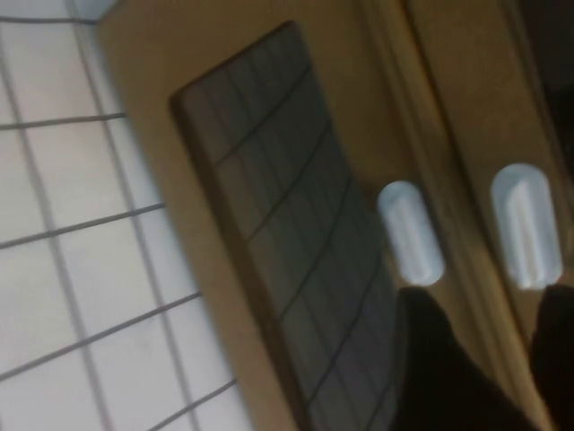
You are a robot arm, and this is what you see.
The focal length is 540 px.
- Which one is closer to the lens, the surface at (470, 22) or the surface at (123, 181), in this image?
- the surface at (470, 22)
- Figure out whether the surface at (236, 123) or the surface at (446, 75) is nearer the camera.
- the surface at (446, 75)
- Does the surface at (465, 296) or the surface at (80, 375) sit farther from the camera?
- the surface at (80, 375)
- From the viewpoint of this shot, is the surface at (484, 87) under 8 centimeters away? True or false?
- false
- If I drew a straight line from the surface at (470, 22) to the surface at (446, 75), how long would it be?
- ~1.6 centimeters
